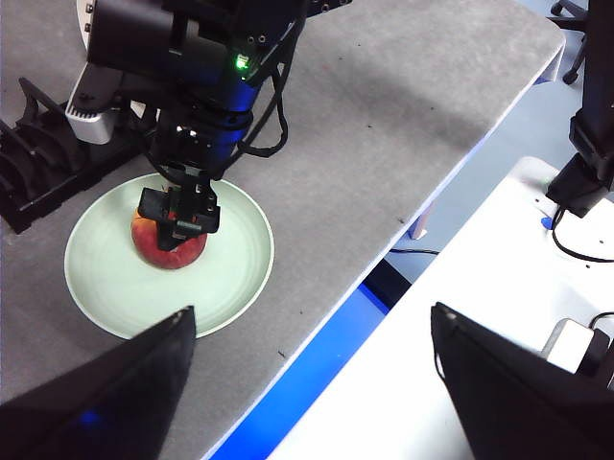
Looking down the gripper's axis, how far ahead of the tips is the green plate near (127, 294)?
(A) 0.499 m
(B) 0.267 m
(B) 0.267 m
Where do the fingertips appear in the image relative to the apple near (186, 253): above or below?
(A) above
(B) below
(B) below
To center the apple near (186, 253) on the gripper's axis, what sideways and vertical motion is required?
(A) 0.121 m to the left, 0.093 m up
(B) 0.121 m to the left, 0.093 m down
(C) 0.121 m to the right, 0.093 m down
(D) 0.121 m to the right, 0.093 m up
(B) 0.121 m to the left, 0.093 m down
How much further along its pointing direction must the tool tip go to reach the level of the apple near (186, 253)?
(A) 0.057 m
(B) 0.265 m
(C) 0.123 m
(B) 0.265 m
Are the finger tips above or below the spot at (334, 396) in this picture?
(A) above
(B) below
(A) above
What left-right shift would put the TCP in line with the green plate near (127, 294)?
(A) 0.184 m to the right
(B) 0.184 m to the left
(B) 0.184 m to the left
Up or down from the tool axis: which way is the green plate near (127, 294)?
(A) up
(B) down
(B) down
